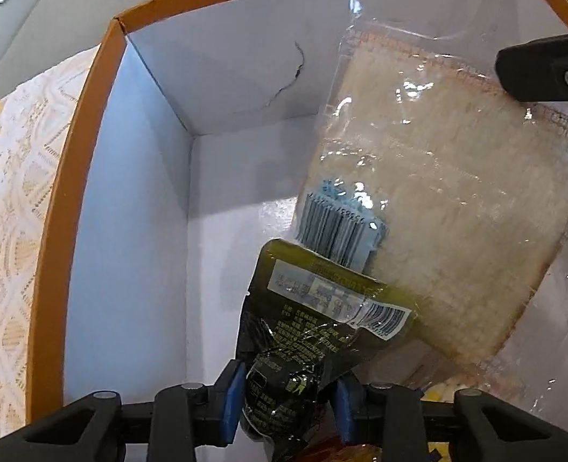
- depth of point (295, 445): 4.9 inches
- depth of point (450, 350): 5.7 inches
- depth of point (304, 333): 5.4 inches
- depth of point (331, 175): 6.6 inches
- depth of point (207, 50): 8.2 inches
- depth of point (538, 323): 6.9 inches
